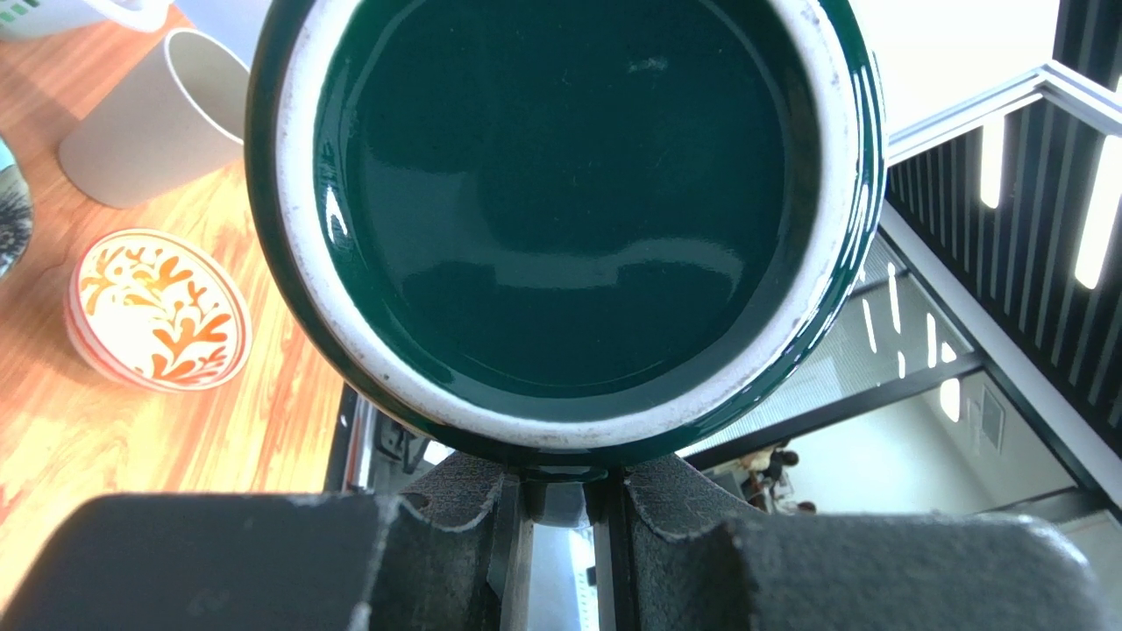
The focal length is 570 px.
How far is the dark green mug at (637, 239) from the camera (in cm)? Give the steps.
Real size ≈ 8.7 cm
Edges: (260, 239), (870, 239)
Size in pixels = 870 − 260 = 610 px
Distance = focal length × real size ÷ size in pixels = 570 × 8.7 ÷ 610 = 8.1 cm
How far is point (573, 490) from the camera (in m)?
0.096
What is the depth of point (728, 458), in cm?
432.5
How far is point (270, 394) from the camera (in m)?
0.488
